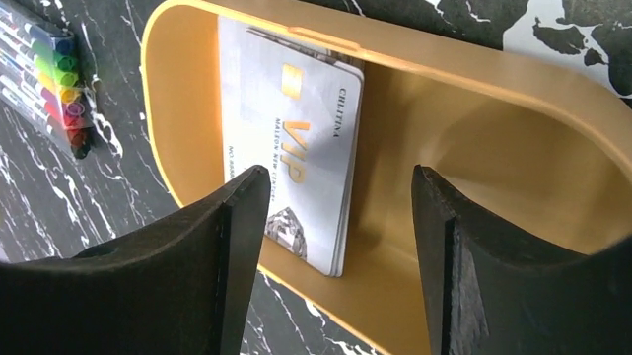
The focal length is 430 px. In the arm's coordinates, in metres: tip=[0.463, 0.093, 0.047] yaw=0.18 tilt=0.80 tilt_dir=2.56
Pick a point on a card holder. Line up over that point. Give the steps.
Card holder: pixel (486, 114)
Where the gripper would land: (338, 175)
Error right in the image: about 0.041 m
Error up in the image: about 0.023 m
Image right, in the arm's axes = (cos(yaw), sin(yaw)) = (cos(0.18), sin(0.18)) = (0.984, 0.179)
Image up, in the arm's axes = (-sin(yaw), cos(yaw)) = (-0.179, 0.984)
Move = error right * image right + error up * image up = 0.041 * (0.984, 0.179) + 0.023 * (-0.179, 0.984) = (0.036, 0.030) m
Target = tip + move = (0.463, 0.093) + (0.036, 0.030) = (0.499, 0.123) m
Length of the move = sqrt(0.036^2 + 0.030^2) = 0.047 m
Lined up to begin with (within 0.02 m)? 0.047 >= 0.02, so no
